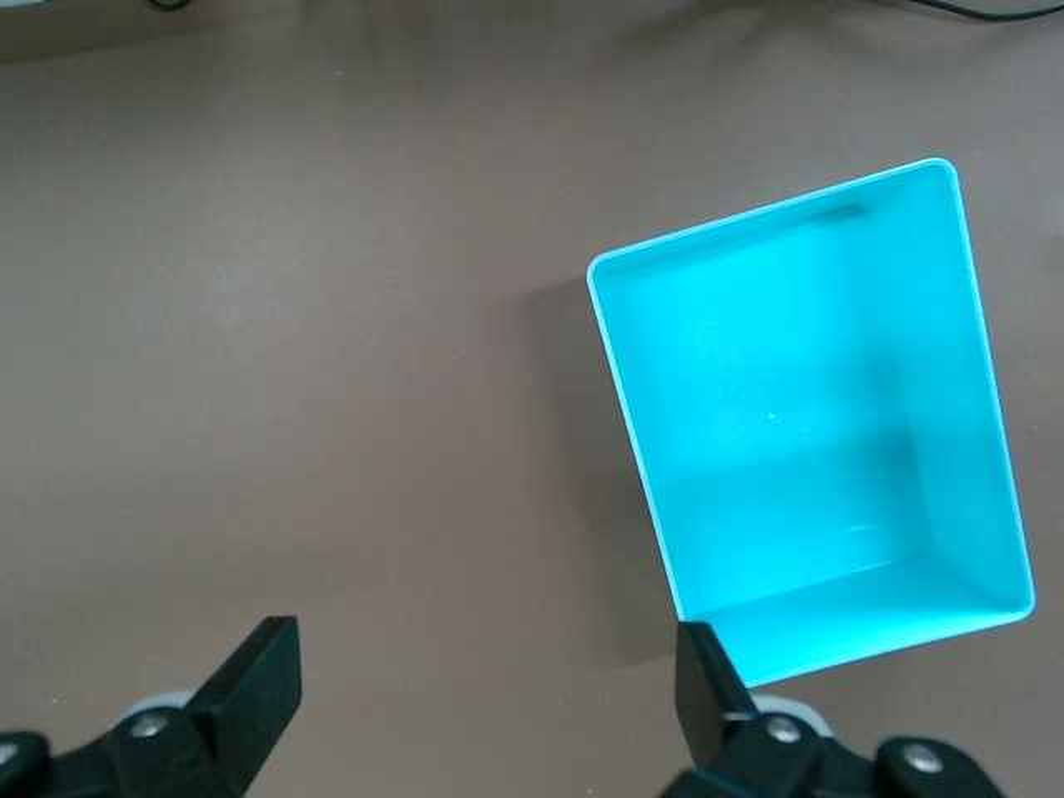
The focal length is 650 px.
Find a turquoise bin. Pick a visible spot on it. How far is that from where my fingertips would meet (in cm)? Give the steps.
Where the fingertips would meet: pixel (493, 635), depth ≈ 16.4 cm
Turquoise bin: pixel (800, 353), depth ≈ 51.9 cm
Forward = object depth - fingertip depth = 51.9 - 16.4 = 35.5 cm
Right of the fingertips ≈ 22.4 cm
Down from the fingertips ≈ -9.9 cm
Straight-line distance = √(forward² + right² + down²) = √(35.5² + 22.4² + (-9.9)²) = 43.1 cm
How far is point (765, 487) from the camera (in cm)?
53.5
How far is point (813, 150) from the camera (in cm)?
49.8
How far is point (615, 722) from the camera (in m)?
0.567
